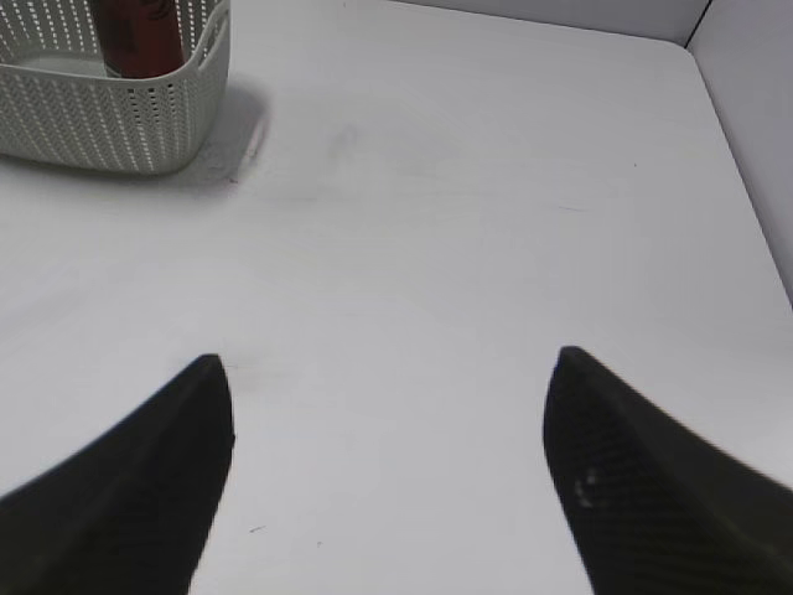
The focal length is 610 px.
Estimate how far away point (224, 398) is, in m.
0.11
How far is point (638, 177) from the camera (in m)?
0.49
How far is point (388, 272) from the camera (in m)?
0.41
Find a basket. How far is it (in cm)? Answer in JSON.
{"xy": [117, 117], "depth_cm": 38.8}
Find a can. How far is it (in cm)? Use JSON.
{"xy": [140, 35], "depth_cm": 39.7}
